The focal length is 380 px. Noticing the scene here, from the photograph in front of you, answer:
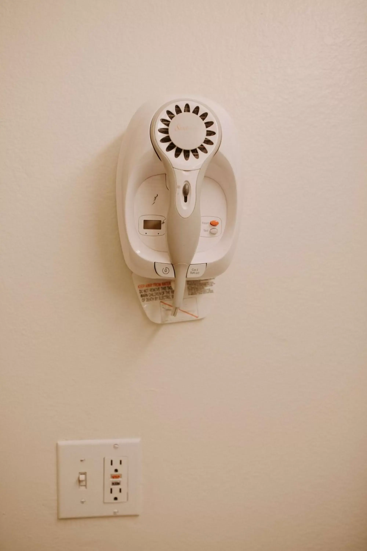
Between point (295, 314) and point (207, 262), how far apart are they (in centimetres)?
24

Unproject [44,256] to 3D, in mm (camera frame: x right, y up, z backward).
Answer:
(-257, 35, -698)

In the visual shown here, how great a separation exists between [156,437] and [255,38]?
0.79 metres

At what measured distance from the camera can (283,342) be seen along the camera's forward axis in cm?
76

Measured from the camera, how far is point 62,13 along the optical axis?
685mm

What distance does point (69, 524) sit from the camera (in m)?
0.72

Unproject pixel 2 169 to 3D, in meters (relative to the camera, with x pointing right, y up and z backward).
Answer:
(-0.33, 0.19, -0.69)

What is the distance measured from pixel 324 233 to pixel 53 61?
2.00 feet

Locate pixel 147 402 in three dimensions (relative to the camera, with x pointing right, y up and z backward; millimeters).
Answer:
(-68, -244, -725)

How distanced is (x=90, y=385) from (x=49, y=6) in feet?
2.29

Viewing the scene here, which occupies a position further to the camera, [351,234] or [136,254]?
[351,234]

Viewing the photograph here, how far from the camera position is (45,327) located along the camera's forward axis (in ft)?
2.31

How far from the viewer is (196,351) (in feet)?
2.40

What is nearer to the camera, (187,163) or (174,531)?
(187,163)

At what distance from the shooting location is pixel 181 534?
740 millimetres

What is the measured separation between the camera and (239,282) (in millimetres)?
740

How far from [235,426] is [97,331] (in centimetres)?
33

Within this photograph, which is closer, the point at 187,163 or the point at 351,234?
the point at 187,163

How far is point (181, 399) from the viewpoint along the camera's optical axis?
732 millimetres

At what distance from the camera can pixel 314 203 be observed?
758 mm

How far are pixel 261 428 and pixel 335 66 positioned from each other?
0.74 meters
